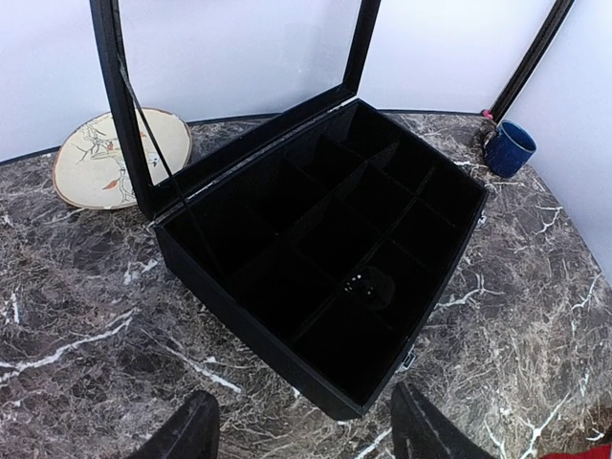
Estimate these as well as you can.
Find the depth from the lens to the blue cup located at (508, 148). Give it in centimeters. 51.6 centimeters
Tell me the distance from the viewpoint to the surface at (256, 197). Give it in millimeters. 382 millimeters
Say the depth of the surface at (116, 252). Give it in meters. 0.336 meters
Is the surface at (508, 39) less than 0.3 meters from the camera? no
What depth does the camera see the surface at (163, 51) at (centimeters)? 38.0 centimeters
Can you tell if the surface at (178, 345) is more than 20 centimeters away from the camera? yes
